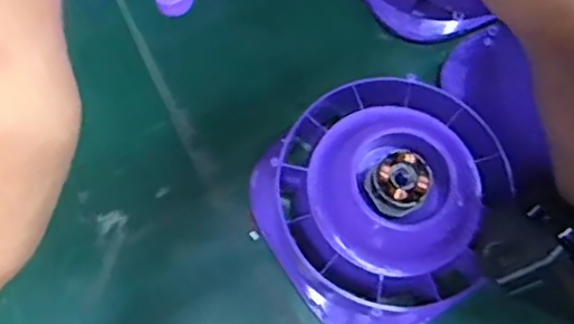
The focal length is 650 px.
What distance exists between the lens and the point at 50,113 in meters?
0.115

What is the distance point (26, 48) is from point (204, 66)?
324mm

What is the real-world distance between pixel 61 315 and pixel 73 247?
0.131 feet

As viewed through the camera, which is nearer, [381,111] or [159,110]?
[381,111]

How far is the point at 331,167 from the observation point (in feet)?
1.186

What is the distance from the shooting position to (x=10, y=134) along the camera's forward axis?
0.373 ft

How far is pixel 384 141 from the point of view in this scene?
0.360 metres

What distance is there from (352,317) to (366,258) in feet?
0.168

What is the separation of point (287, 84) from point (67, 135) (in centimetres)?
30.5

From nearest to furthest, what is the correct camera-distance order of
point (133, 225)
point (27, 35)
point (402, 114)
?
1. point (27, 35)
2. point (402, 114)
3. point (133, 225)

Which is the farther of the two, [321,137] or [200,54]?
[200,54]

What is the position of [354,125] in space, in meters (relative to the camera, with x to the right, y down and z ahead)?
(0.037, -0.020, 0.364)

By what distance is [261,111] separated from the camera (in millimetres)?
418

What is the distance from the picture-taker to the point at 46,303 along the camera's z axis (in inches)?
15.25

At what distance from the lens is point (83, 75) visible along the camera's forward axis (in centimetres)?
41.6

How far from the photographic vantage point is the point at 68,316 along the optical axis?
0.387 m

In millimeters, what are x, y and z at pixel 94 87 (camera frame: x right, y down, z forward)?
(-125, -48, 417)

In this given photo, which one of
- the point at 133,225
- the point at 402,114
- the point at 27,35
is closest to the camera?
the point at 27,35

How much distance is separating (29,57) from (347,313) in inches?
12.02

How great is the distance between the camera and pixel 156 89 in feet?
1.387

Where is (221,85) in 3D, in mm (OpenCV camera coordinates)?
(-43, -50, 425)

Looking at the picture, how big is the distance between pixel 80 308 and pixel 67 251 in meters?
0.035
